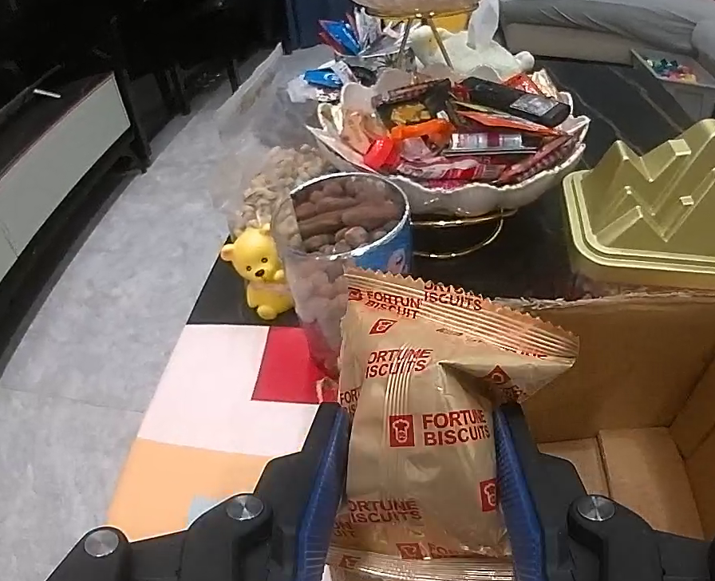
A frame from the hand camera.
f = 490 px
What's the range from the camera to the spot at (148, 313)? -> 111 centimeters or so.
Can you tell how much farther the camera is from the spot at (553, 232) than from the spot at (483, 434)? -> 40 centimeters behind.
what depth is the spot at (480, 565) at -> Around 10 centimeters.
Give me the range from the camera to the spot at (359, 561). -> Approximately 11 centimeters.
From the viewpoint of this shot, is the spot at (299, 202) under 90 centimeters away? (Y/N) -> Y
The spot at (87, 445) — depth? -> The spot at (87, 445) sits about 87 centimeters away.
